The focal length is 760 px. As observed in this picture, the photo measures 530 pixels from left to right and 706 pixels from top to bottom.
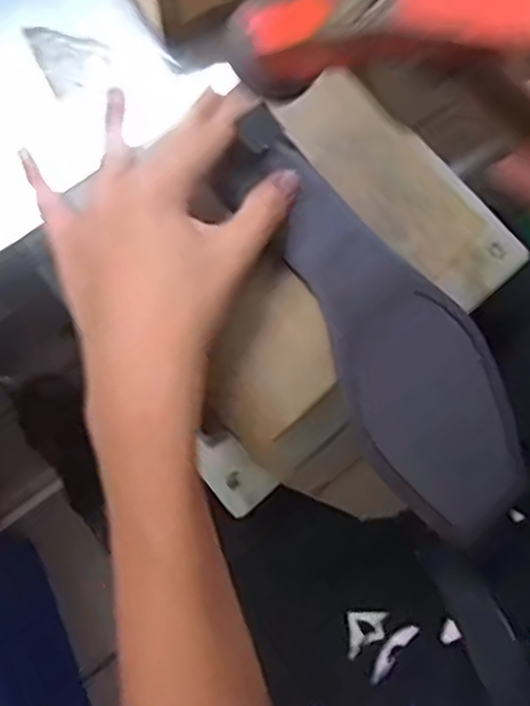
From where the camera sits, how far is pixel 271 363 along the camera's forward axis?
1.253ft

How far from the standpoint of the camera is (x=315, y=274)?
1.265 ft

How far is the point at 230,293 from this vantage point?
1.116 feet

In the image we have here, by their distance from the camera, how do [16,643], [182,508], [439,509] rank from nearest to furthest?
1. [182,508]
2. [439,509]
3. [16,643]

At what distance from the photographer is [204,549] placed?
1.093 ft

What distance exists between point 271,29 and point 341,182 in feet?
0.548

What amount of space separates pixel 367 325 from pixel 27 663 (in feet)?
2.353

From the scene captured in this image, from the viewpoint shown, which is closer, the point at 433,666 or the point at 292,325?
the point at 292,325

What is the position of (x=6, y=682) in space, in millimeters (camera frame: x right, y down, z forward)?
(-275, 345, 868)

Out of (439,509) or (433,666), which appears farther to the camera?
(433,666)

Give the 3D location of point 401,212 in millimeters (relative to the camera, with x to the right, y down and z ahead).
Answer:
(72, -75, 396)

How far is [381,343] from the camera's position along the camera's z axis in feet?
1.269

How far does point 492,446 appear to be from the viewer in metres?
0.386

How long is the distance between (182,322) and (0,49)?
23.8 centimetres

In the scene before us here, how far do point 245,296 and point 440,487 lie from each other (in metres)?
0.133

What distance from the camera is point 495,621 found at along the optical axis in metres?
0.403

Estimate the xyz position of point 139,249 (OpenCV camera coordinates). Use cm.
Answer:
(-5.4, -4.5, 32.7)

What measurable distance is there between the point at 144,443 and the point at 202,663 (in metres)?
0.089

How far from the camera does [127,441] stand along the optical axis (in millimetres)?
321

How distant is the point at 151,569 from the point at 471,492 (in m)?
0.160

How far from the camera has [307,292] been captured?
385 mm

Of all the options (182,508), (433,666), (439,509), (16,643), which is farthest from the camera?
(16,643)
